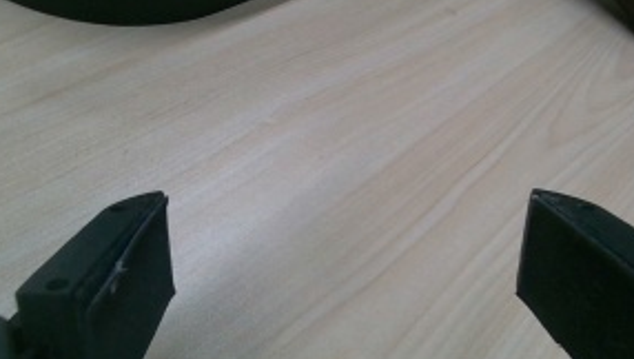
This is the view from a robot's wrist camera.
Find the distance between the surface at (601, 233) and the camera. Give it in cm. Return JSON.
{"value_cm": 7.9}
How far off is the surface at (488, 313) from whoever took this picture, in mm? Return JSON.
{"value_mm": 160}
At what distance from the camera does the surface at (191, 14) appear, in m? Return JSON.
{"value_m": 0.183}
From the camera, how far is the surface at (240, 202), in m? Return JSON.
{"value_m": 0.153}
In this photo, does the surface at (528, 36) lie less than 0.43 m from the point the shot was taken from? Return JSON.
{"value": true}
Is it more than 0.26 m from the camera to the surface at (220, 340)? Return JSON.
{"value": false}
